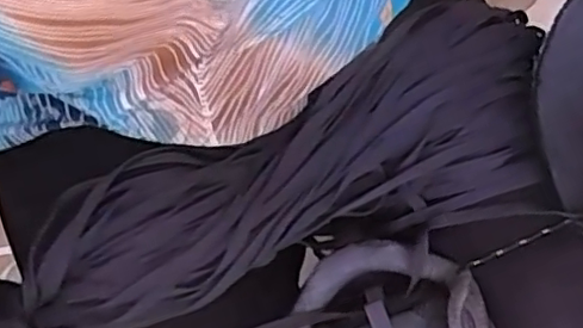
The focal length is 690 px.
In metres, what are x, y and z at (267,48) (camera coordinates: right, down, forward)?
(-0.014, -0.068, 0.405)

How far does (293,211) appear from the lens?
41.2cm

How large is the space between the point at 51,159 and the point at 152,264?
9.5 centimetres

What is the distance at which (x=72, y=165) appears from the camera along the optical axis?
43.4cm

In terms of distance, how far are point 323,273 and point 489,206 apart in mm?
108

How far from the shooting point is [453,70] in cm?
40.8

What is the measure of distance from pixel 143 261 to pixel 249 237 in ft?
0.20

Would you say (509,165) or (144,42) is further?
(509,165)

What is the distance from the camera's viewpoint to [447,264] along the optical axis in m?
0.41

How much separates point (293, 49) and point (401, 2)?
0.08 metres

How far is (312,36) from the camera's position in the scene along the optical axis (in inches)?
16.16

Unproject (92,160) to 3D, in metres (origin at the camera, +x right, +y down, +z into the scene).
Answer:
(-0.121, -0.002, 0.434)

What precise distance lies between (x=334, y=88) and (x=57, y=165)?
0.578 ft

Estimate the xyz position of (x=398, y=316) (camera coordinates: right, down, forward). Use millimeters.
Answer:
(62, 87, 391)

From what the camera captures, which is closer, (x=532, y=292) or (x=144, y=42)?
(x=144, y=42)

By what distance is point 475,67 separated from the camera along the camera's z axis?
416 mm

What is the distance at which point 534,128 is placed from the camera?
418mm

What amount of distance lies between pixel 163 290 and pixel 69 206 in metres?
0.07

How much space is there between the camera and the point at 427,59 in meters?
0.42

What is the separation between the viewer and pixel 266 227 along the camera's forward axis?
41.0cm
